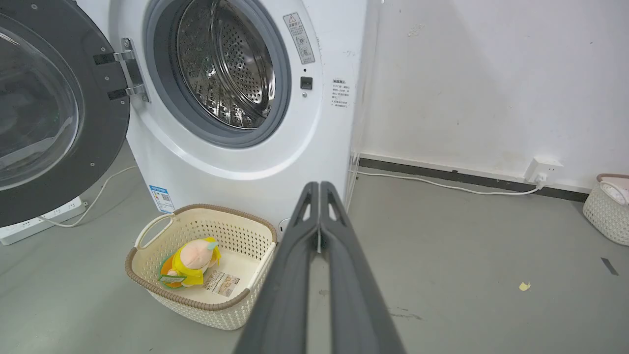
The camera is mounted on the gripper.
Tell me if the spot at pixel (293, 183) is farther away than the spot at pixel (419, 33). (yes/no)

No

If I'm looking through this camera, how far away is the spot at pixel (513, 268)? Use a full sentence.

From the lens, the spot at pixel (513, 268) is about 0.667 m away.

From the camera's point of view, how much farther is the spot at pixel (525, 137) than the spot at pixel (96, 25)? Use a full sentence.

The offset in depth of the spot at pixel (525, 137) relative to the spot at pixel (96, 25) is 0.397 m.

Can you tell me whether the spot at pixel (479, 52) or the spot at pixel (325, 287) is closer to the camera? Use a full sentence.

Of the spot at pixel (479, 52) and the spot at pixel (325, 287), the one in front from the camera's view is the spot at pixel (325, 287).

